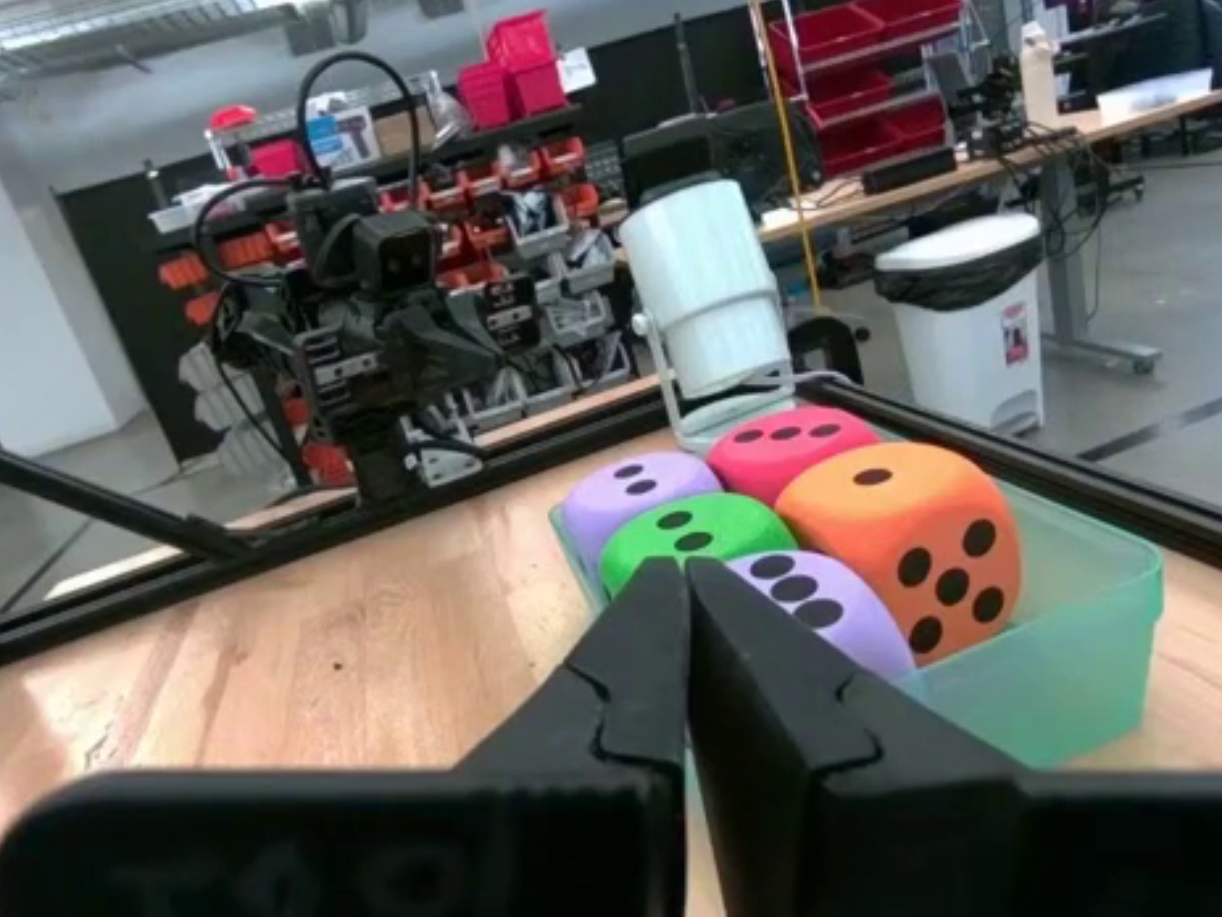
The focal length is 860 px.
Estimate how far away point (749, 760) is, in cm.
7.4
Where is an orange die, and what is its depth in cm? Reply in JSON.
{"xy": [896, 507], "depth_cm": 34.4}
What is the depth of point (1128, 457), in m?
2.08
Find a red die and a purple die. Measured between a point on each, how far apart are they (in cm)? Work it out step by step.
Red die: at (780, 444), depth ≈ 44.0 cm
Purple die: at (804, 578), depth ≈ 28.0 cm
Difference across the image ≈ 5.3 cm
Depth difference = 44.0 - 28.0 = 16.0 cm
Straight-line distance = √(difference across the image² + depth difference²) = √(5.3² + 16.0²) = 16.9 cm
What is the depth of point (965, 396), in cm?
223.7
